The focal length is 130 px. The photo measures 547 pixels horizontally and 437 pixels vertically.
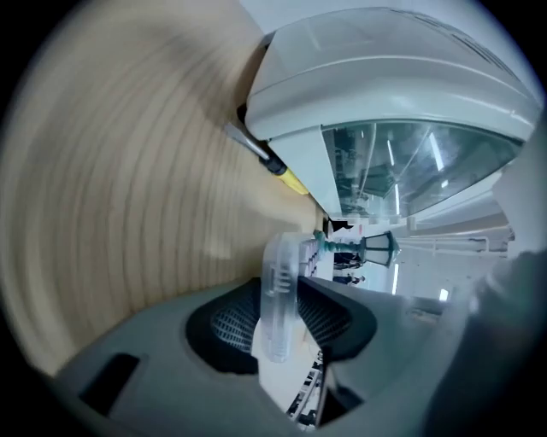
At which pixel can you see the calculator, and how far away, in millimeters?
(274,294), 87 millimeters

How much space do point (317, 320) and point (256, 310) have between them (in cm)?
4.5

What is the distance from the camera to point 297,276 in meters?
0.088

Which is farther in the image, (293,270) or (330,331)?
(293,270)

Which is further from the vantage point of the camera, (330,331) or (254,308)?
(254,308)

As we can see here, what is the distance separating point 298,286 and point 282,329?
3.8 cm

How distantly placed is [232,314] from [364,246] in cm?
28.1

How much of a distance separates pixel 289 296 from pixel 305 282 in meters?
0.017

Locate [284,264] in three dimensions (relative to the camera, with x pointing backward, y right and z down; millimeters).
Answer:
(-89, 6, 34)

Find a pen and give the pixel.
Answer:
(255, 149)

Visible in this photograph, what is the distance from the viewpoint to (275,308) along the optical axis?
8.5 centimetres

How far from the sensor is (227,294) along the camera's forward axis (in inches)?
2.59

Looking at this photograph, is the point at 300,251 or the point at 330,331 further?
the point at 300,251

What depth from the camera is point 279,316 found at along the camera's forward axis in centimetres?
8.4

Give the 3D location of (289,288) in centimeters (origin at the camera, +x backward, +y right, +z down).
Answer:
(-8.6, 1.0, 5.1)

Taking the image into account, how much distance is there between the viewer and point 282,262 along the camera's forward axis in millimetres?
90

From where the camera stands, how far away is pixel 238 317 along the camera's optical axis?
0.064 metres

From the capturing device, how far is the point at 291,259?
3.52 inches

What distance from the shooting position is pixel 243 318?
69 millimetres
